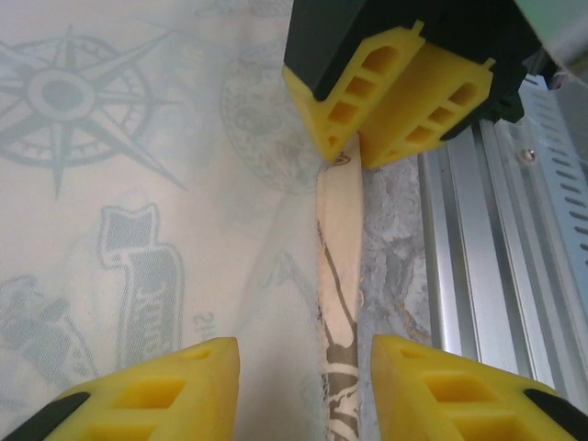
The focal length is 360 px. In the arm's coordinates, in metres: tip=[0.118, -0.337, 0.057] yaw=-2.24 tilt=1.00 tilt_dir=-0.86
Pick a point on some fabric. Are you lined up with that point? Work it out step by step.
Fabric: at (160, 161)
Spot straight below the gripper: (272, 374)
Gap right in the picture ≈ -0.053 m
Gap up in the picture ≈ 0.084 m
Picture right, in the arm's axes = (cos(yaw), sin(yaw)) = (cos(-2.24), sin(-2.24)) = (-0.620, -0.784)
Picture up, in the arm's axes = (-sin(yaw), cos(yaw)) = (0.784, -0.620)
Move = gap right × picture right + gap up × picture up = -0.053 × (-0.620, -0.784) + 0.084 × (0.784, -0.620) = (0.099, -0.011) m
Target = tip + move = (0.118, -0.337) + (0.099, -0.011) = (0.217, -0.348) m
Length of the move = √(0.099² + (-0.011)²) = 0.100 m
Lined up (within 0.02 m)? 0.100 ≥ 0.02, so no
